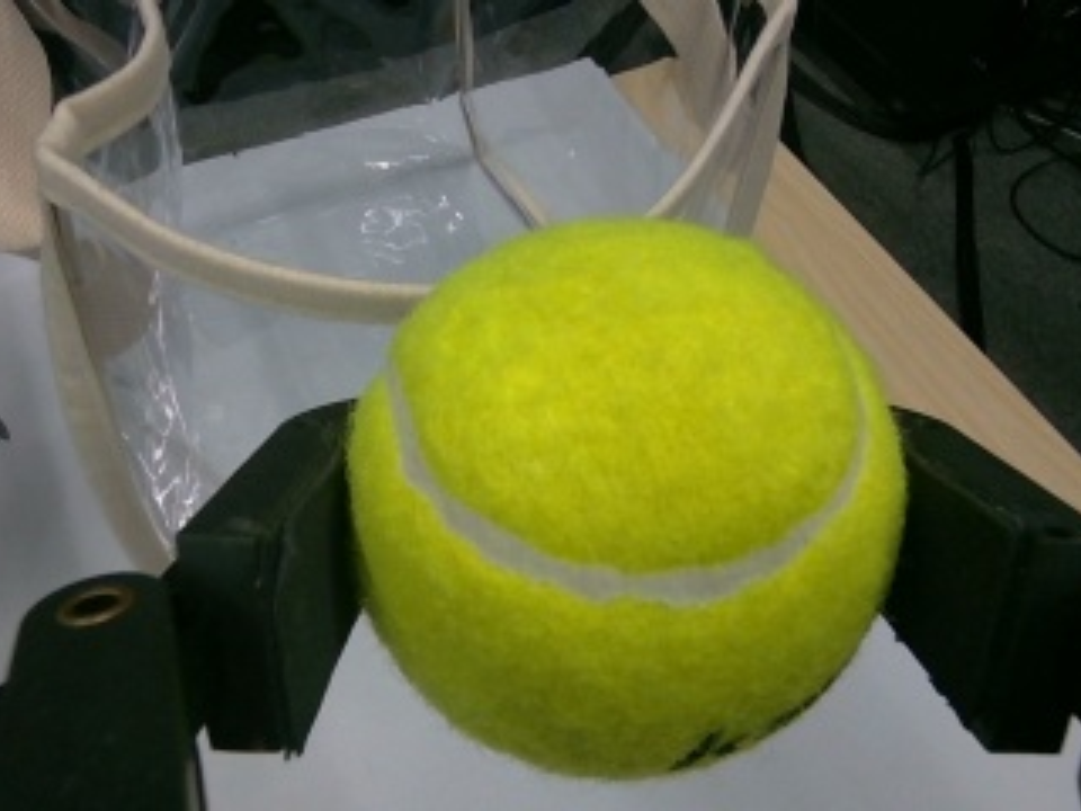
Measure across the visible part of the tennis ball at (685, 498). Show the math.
Real size ≈ 5.9 cm
Edge pixels: (353, 498), (903, 498)
Apparent size = 903 - 353 = 550 px
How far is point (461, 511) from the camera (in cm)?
7.0
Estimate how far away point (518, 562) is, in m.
0.067
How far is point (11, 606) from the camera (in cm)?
29.3
